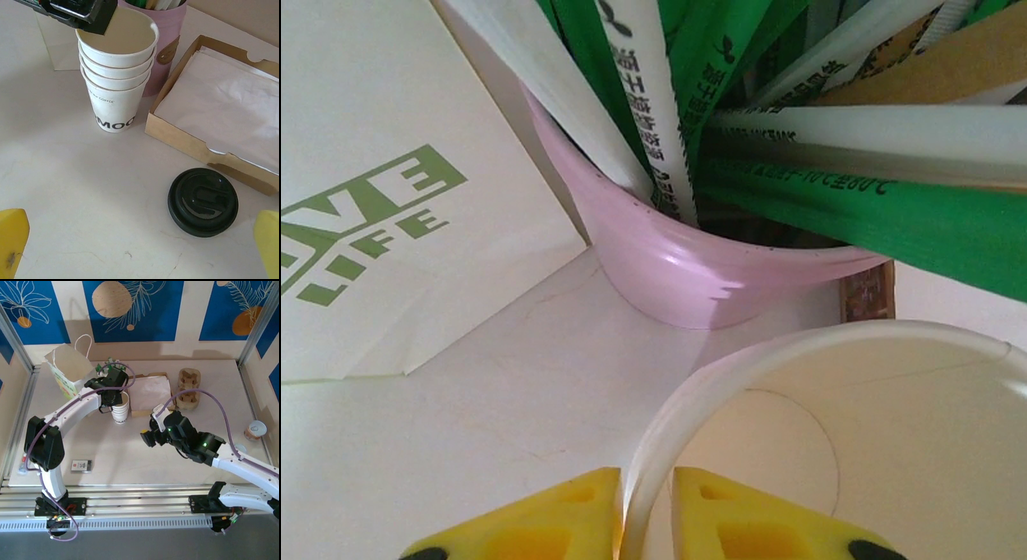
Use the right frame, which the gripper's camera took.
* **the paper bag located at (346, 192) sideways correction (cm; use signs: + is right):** -6.6
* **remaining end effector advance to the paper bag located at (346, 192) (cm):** 4.0
